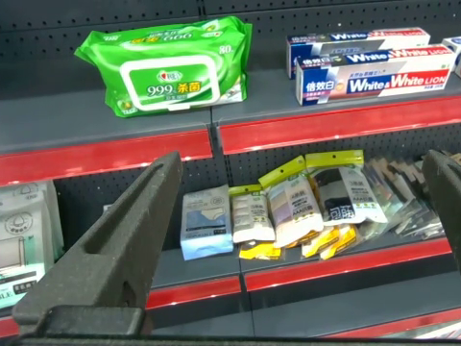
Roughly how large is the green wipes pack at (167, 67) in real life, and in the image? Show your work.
Physical size ~ 18.0 cm
Edge pixels: (101, 75), (247, 59)
Size in the image = sqrt((247 - 101)**2 + (75 - 59)**2) = 147 px
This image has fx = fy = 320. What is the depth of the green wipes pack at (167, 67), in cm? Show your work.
Depth = focal length * physical size / size in the image = 320 * 18.0 / 147 = 39.2 cm
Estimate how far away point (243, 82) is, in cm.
43.7
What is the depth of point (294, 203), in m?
0.736
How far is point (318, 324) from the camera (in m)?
0.925
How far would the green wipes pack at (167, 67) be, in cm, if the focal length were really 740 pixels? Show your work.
Depth = focal length * physical size / size in the image = 740 * 18.0 / 147 = 90.6 cm
